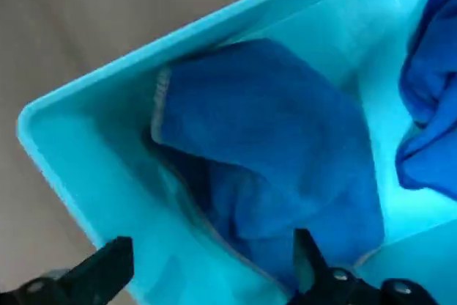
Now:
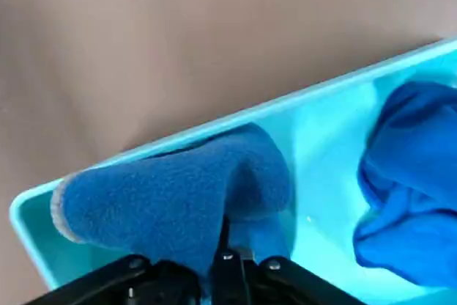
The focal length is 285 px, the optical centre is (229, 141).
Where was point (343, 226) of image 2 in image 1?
[384, 146]
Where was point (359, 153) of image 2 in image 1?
[401, 61]
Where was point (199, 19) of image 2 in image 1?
out of view
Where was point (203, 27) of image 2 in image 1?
out of view
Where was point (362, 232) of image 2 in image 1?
[407, 150]
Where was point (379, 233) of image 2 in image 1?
[428, 146]
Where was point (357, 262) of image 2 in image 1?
[400, 184]
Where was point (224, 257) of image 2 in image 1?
on the gripper
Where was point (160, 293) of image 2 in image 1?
on the gripper
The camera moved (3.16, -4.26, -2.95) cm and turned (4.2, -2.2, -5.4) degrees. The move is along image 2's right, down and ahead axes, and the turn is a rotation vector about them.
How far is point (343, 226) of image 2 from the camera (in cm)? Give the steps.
Match in image 1: (384, 146)
Lens distortion: small
Without the rotation = (384, 146) rotated by (-4.2, 2.2, 5.4) degrees = (397, 183)
Parallax in x = 397 - 343 = 54 px
Pixels from centre = 397 - 229 = 168 px
Depth = (focal length * move right - pixels from centre * move ahead) / parallax = (285 * 3.16 - 168 * (-2.95)) / 54 = (900.6 - (-495.6)) / 54 = 1396.2 / 54 = 25.9 cm
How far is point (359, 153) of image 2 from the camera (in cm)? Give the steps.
Match in image 1: (401, 61)
Lens distortion: small
Without the rotation = (401, 61) rotated by (-4.2, 2.2, 5.4) degrees = (419, 98)
Parallax in x = 419 - 359 = 60 px
Pixels from centre = 419 - 229 = 190 px
Depth = (focal length * move right - pixels from centre * move ahead) / parallax = (285 * 3.16 - 190 * (-2.95)) / 60 = (900.6 - (-560.5)) / 60 = 1461.1 / 60 = 24.4 cm
